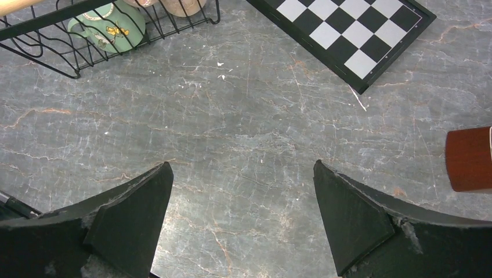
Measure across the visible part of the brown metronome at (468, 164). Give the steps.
Actual size ~ 8.8 cm
Edges: (468, 129), (468, 191)
Size in the image = 191 - 129 = 62 px
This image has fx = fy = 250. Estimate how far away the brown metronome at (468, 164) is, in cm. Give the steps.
Depth = focal length * actual size / size in the image = 250 * 8.8 / 62 = 35.5 cm
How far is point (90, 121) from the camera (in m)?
0.432
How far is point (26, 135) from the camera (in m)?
0.436
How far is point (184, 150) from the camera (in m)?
0.411
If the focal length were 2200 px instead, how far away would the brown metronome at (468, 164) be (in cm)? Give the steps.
Depth = focal length * actual size / size in the image = 2200 * 8.8 / 62 = 312.3 cm
